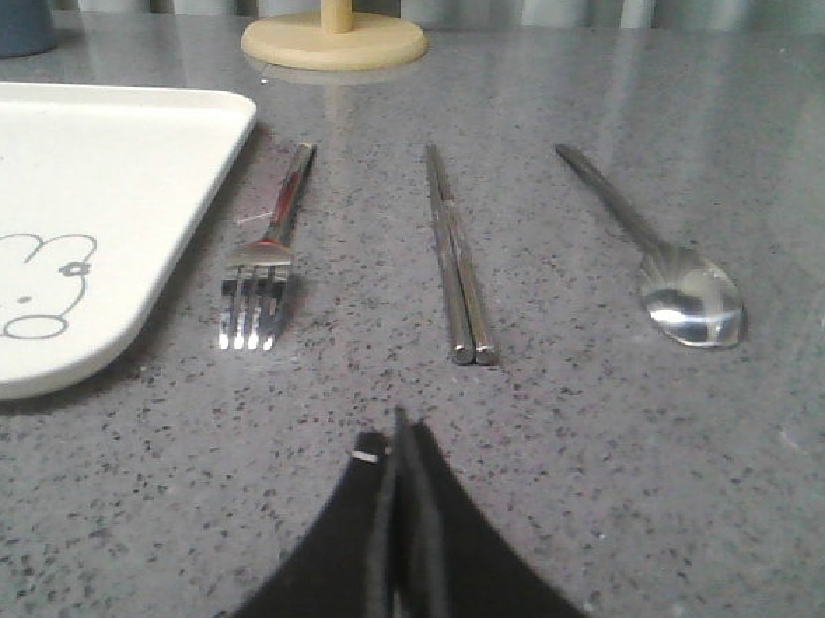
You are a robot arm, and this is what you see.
Q1. Scanning the image from right to left, is the spoon at 689,296 passed before the fork at 257,268?
A: no B: yes
A1. B

Q2. Which of the spoon at 689,296 or the fork at 257,268 could be slid left, as the camera sees it, without getting any closer to the other?
A: the spoon B: the fork
A2. B

Q3. Would the plate at 79,189 be on the right or left hand side of a person looking over the camera's shoulder?
A: right B: left
A3. B

